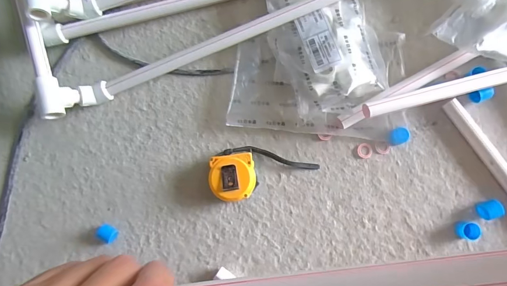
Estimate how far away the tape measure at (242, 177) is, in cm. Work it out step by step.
Opposite edges: (221, 200), (313, 163)
True size ≈ 13.6 cm
Apparent size = √((313 − 221)² + (200 − 163)²) = 99 px
Focal length ≈ 330 px
Distance = focal length × true size / apparent size = 330 × 13.6 / 99 = 45.3 cm
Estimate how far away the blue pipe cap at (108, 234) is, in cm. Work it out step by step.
Opposite edges: (98, 226), (115, 240)
True size ≈ 3.0 cm
Apparent size = √((115 − 98)² + (240 − 226)²) = 22 px
Distance = focal length × true size / apparent size = 330 × 3.0 / 22 = 45.0 cm
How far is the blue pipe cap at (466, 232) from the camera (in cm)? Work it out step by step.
Opposite edges: (455, 231), (481, 231)
True size ≈ 3.5 cm
Apparent size = 481 − 455 = 26 px
Distance = focal length × true size / apparent size = 330 × 3.5 / 26 = 44.4 cm
